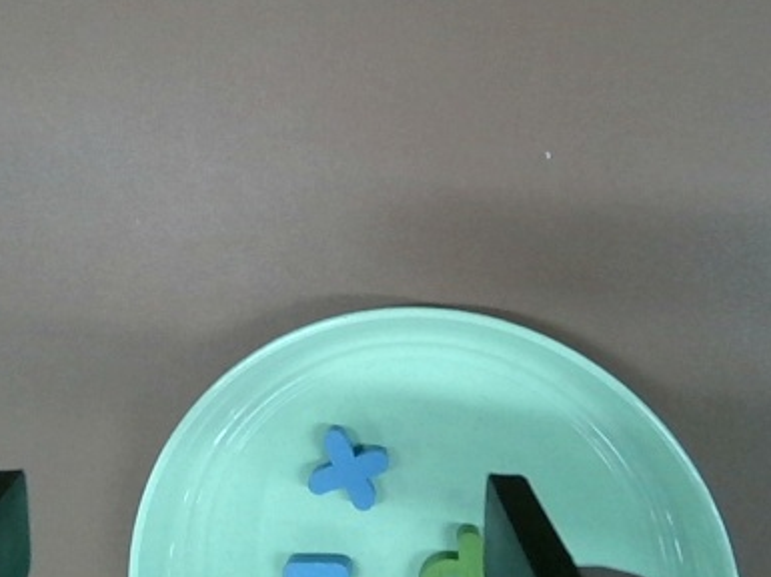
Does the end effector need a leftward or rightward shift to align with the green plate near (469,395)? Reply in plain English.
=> The lateral correction needed for the green plate near (469,395) is to the right.
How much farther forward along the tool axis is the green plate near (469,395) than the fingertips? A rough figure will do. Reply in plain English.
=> The axial distance from the jaws to the green plate near (469,395) is 11 cm.
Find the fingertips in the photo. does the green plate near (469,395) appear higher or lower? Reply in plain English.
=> The green plate near (469,395) is higher in the photo.
